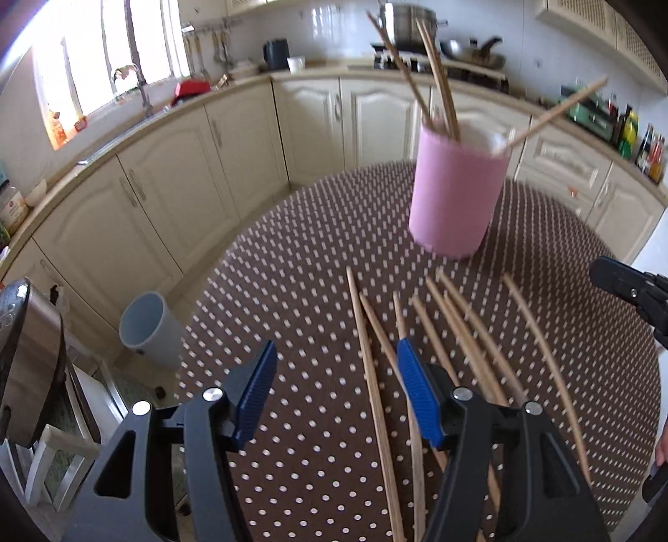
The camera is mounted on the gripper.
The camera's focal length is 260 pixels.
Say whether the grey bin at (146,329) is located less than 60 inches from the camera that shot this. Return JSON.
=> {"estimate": true}
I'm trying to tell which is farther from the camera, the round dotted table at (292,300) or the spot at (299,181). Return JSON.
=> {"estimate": "spot at (299,181)"}
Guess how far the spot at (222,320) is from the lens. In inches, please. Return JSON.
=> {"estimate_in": 7.8}
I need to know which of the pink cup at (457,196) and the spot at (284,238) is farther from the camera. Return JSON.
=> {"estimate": "spot at (284,238)"}
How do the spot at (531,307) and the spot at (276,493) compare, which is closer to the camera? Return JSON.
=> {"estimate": "spot at (276,493)"}
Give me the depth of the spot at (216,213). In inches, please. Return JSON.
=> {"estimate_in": 43.1}
